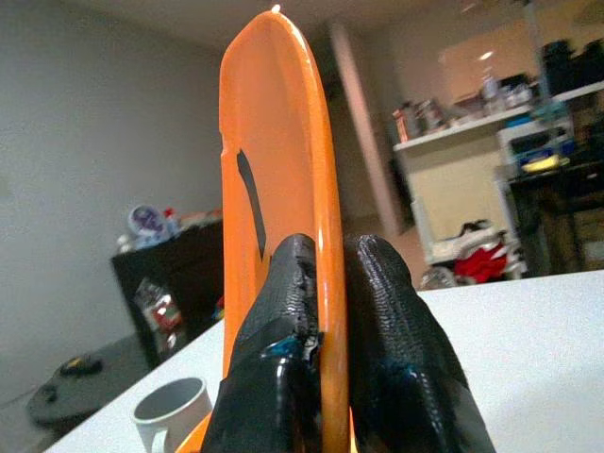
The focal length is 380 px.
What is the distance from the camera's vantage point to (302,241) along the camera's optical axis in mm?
76

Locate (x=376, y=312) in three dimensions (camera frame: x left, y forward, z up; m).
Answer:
(-0.012, 0.063, -0.015)

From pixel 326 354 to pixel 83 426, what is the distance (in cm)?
66.9

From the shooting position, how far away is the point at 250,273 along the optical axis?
0.646 feet

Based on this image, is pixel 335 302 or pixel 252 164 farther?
pixel 252 164

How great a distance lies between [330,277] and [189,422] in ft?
1.187

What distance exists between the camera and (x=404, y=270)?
0.073 metres

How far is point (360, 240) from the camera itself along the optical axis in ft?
0.253

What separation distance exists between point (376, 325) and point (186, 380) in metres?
0.403

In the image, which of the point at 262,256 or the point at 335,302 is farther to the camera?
the point at 262,256

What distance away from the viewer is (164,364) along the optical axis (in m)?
0.718

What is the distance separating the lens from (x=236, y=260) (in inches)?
8.15

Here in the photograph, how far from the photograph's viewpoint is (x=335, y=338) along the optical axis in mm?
62

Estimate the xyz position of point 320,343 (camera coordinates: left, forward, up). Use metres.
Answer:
(-0.003, 0.061, -0.019)

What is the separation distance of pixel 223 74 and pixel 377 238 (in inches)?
5.37

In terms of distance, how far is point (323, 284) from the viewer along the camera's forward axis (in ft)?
0.216

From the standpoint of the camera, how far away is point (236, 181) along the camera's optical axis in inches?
7.92

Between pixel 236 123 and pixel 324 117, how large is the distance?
0.123 m

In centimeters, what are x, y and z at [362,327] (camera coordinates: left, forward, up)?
(-1.0, 6.3, -1.7)
